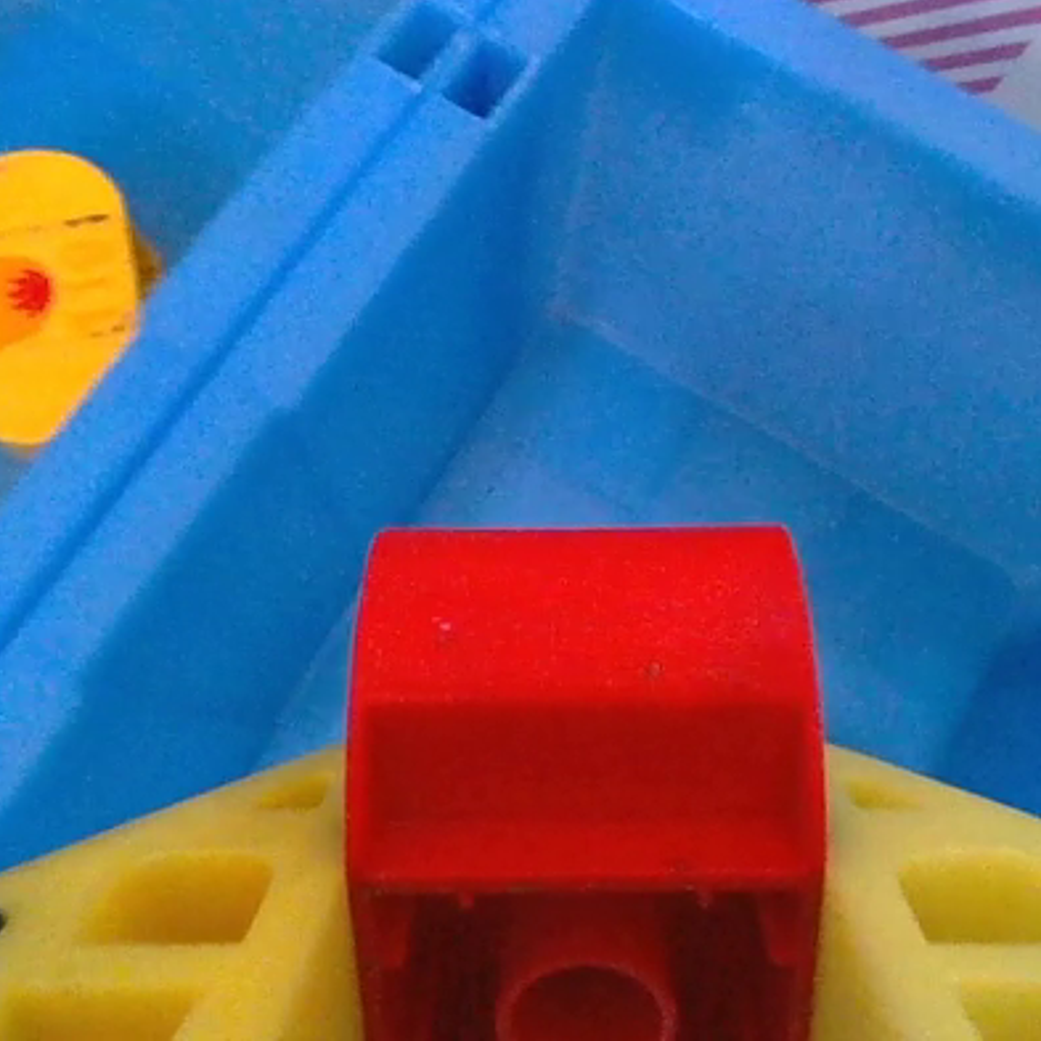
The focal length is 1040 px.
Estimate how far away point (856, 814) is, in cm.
7.5
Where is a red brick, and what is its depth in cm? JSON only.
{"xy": [586, 750], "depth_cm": 6.8}
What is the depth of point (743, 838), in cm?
6.9
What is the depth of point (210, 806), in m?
0.077
